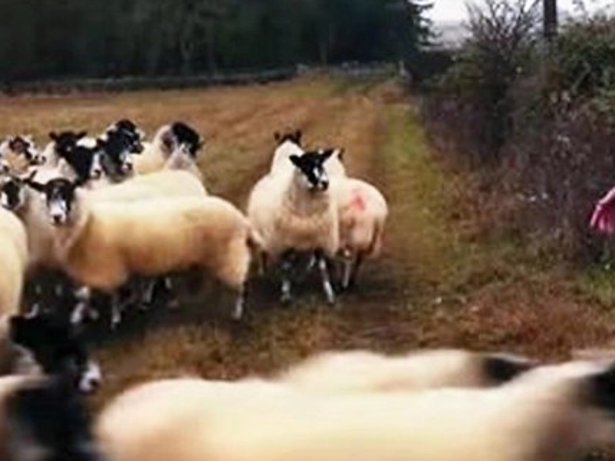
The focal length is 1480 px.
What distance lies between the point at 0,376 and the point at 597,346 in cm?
245

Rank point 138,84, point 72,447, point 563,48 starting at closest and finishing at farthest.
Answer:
point 72,447, point 138,84, point 563,48

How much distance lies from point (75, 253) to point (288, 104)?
77.3 inches

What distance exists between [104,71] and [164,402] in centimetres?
106

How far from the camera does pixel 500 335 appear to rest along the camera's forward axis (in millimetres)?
5416

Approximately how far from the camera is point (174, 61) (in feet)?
15.4

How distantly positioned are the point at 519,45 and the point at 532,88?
1.00 feet

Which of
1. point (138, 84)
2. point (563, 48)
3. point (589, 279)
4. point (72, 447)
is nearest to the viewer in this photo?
point (72, 447)

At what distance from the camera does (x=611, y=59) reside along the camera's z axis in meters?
7.93

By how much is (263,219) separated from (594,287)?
6.13ft

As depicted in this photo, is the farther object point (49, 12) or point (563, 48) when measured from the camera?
point (563, 48)

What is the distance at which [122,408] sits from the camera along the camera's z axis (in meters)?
4.13

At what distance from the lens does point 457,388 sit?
4.37m

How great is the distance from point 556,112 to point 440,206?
90 centimetres

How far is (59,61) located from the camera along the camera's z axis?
4.27m

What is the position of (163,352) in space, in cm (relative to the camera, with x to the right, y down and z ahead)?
(-53, 45, 544)

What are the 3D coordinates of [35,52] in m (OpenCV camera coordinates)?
(-0.77, -0.50, 4.16)

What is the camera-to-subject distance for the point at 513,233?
636 cm

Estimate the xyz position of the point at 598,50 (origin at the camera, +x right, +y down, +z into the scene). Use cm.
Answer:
(154, -95, 787)

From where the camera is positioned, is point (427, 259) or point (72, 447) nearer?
point (72, 447)

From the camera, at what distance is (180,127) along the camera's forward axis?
17.1ft

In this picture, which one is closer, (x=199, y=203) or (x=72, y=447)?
(x=72, y=447)

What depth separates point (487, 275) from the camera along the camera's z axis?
19.6 ft
